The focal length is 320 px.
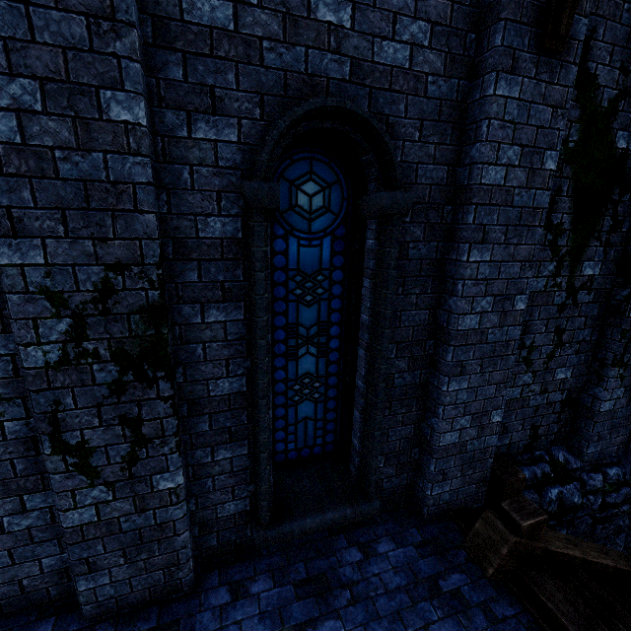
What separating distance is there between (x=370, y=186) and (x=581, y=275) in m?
3.32

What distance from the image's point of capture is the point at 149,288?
2.40 m

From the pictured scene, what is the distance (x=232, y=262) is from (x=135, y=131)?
3.71 ft

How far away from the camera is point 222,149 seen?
8.36 feet

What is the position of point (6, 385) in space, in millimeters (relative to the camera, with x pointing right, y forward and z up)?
(-2482, 2533, -566)

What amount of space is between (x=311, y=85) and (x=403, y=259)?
5.87 ft

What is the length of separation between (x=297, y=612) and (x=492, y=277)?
13.0 ft

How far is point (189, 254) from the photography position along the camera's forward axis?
2.68 m

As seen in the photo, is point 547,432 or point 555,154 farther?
point 547,432

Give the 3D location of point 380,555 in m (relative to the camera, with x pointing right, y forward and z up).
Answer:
(0.76, 3.71, -2.83)

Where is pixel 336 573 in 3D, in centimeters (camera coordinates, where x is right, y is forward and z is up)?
(24, 351, -287)

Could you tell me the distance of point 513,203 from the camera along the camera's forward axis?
3.22 meters

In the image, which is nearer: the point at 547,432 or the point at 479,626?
the point at 479,626

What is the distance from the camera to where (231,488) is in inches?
135

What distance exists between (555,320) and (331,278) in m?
3.21

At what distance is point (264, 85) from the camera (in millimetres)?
2520

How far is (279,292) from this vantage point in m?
3.47

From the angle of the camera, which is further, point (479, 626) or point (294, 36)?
point (479, 626)

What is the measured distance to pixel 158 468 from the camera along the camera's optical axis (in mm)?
2811

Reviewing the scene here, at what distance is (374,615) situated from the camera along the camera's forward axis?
10.3 ft

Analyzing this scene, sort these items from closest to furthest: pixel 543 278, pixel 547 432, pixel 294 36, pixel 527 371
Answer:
pixel 294 36 → pixel 543 278 → pixel 527 371 → pixel 547 432

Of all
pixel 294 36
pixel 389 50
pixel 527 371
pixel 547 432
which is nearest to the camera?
pixel 294 36

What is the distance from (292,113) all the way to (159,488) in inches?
133
